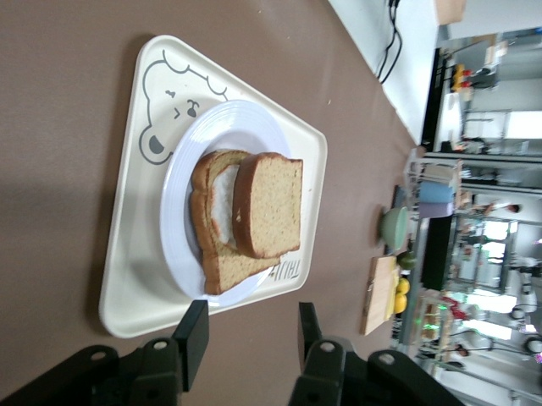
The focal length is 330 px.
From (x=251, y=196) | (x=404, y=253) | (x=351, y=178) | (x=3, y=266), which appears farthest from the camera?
(x=404, y=253)

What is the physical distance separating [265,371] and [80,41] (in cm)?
49.5

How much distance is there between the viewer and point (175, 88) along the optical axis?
0.31m

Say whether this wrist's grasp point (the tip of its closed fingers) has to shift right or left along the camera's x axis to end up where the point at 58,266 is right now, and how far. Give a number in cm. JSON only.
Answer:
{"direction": "left", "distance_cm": 15.0}

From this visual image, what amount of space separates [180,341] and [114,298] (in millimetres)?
191

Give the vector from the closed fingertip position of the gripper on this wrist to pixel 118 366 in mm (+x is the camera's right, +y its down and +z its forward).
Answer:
(-42, -9, -55)

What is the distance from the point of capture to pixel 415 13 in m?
1.05

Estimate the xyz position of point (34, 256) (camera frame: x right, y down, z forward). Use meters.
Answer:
(-0.168, 0.035, 0.228)

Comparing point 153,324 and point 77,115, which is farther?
point 153,324

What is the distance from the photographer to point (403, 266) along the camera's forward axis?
1.17m

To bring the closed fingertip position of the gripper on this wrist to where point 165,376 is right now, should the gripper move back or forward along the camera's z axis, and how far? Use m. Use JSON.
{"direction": "back", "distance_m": 0.071}

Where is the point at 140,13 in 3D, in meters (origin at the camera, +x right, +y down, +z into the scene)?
(-0.111, -0.161, 0.270)

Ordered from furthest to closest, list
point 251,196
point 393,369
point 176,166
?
1. point 251,196
2. point 176,166
3. point 393,369

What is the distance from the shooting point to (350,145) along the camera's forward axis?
0.70 metres

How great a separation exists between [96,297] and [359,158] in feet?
2.08

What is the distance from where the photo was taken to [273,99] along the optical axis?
0.44 meters

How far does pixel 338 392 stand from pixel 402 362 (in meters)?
0.03

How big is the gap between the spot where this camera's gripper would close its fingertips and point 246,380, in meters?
0.37

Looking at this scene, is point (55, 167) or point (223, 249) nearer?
point (55, 167)

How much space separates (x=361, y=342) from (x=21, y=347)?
94.7cm

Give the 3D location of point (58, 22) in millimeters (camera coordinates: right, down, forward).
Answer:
(-147, -126, 222)

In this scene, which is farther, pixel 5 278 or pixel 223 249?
pixel 223 249

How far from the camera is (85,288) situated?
26.2 centimetres

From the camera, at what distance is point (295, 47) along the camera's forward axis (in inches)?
18.51

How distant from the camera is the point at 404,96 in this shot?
3.473 ft

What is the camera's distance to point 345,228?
74.7 cm

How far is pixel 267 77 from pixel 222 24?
3.72 inches
